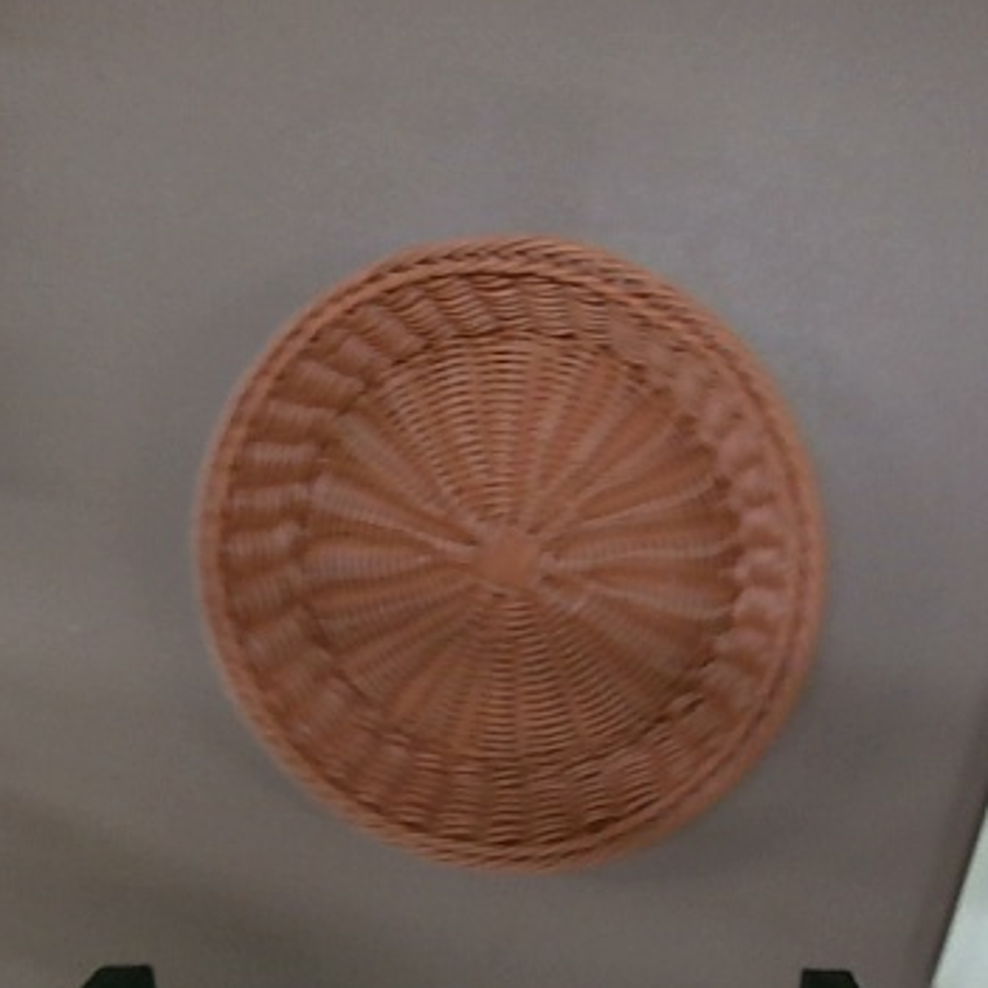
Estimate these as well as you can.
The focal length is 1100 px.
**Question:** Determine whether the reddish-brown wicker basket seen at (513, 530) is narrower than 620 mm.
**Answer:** Yes

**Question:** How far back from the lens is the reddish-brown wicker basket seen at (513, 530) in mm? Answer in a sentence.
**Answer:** From where the picture was taken, the reddish-brown wicker basket seen at (513, 530) is about 538 mm away.

